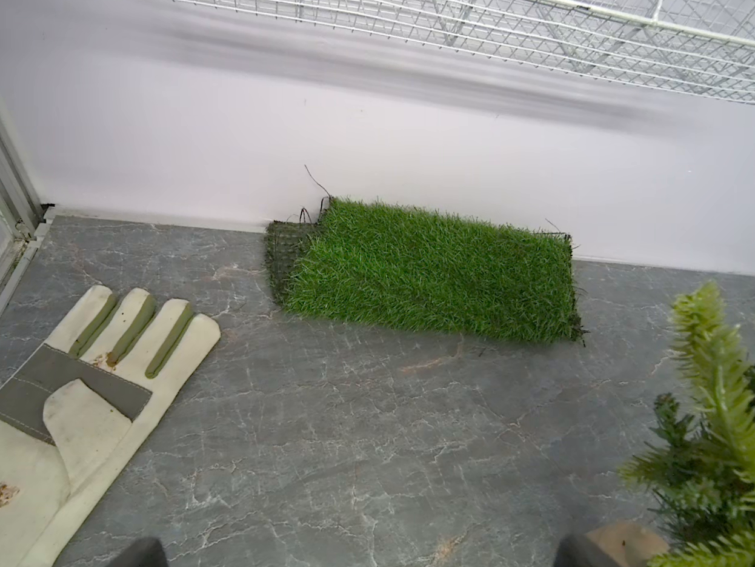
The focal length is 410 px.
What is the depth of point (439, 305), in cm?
46.2
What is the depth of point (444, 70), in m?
0.436
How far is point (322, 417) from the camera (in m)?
0.398
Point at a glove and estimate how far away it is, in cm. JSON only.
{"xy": [48, 437], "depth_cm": 34.0}
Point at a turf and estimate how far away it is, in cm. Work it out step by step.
Pixel: (432, 273)
Opposite edges: (264, 248), (575, 292)
Size in the image = sqrt((575 - 264)**2 + (292 - 248)**2) = 314 px
Actual size ~ 38.2 cm
Depth = focal length * actual size / size in the image = 410 * 38.2 / 314 = 49.9 cm
